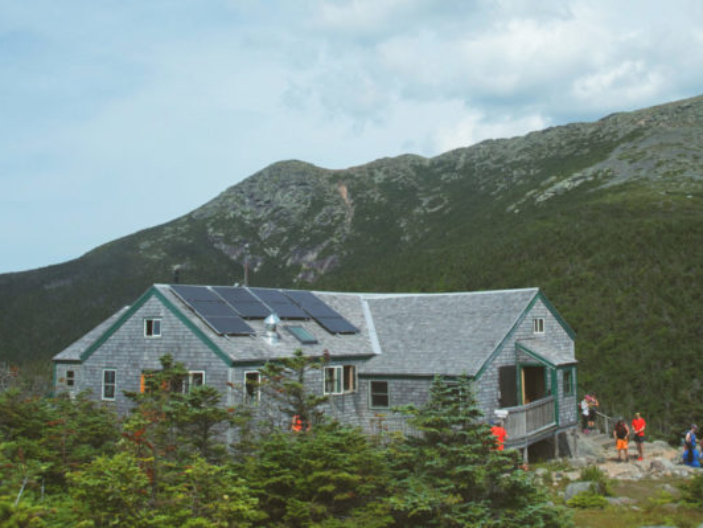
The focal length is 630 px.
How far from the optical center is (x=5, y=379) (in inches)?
1377

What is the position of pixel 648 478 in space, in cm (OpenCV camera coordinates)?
(953, 692, 1915)

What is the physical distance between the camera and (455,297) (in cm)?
2834

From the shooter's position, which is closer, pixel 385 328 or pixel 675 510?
pixel 675 510

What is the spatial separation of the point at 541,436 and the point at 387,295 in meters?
10.8

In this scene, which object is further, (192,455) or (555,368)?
(555,368)

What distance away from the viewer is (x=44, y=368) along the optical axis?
58.3 m

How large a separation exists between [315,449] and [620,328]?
35429 millimetres

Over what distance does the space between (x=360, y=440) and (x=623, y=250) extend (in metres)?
46.3

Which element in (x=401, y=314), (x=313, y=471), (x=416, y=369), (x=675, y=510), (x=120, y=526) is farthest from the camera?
(x=401, y=314)

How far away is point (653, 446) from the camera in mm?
24642

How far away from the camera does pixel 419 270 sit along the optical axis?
2784 inches

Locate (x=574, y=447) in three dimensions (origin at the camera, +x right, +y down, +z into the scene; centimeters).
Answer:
(897, 742, 2442)

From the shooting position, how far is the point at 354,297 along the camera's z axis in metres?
30.9

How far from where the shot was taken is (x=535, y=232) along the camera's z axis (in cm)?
6581

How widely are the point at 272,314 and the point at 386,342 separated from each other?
488 cm

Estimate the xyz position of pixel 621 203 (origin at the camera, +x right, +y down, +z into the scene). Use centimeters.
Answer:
(3061, -689, 6795)

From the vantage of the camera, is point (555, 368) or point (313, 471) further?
point (555, 368)

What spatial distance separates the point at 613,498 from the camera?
53.3 feet

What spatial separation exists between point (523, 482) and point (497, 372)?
12.6 meters

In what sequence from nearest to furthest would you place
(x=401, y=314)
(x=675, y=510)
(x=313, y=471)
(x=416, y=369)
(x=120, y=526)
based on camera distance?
(x=120, y=526)
(x=313, y=471)
(x=675, y=510)
(x=416, y=369)
(x=401, y=314)

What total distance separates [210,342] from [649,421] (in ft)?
75.6

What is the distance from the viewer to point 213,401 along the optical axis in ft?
43.7
